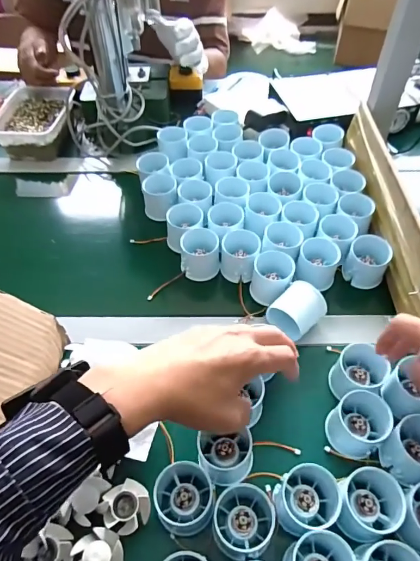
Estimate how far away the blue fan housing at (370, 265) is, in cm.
55.1
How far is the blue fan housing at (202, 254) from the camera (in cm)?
56.3
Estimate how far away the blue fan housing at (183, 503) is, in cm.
38.2
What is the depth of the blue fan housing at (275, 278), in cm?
53.5
